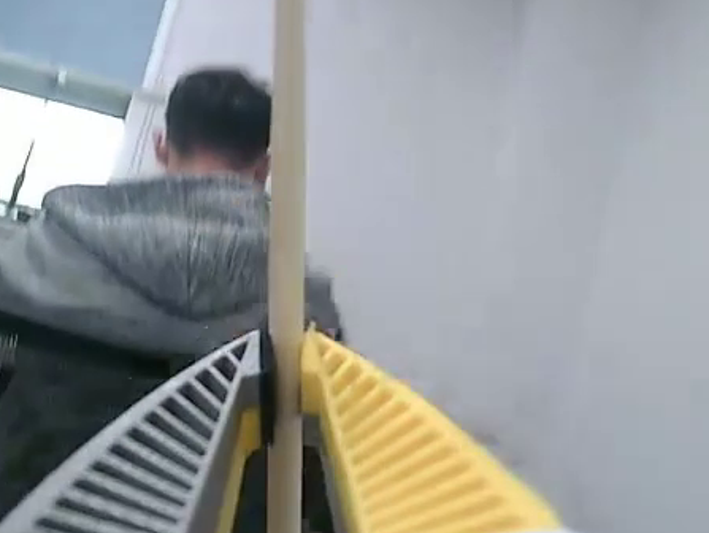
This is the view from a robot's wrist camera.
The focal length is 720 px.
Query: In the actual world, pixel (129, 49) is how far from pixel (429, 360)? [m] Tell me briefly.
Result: The estimated distance from pixel (429, 360) to pixel (129, 49) is 1.16 meters.
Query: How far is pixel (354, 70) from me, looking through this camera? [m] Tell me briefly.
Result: Relative to the camera, pixel (354, 70) sits at a depth of 1.93 meters.
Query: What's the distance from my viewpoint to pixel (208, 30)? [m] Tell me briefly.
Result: From the lens, pixel (208, 30) is about 1.93 meters away.
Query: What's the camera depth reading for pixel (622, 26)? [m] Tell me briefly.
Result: The z-distance from the camera to pixel (622, 26) is 1.71 meters.
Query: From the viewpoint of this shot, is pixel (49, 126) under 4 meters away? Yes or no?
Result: yes
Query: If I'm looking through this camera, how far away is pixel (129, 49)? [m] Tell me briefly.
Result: Pixel (129, 49) lies at roughly 1.92 meters from the camera.
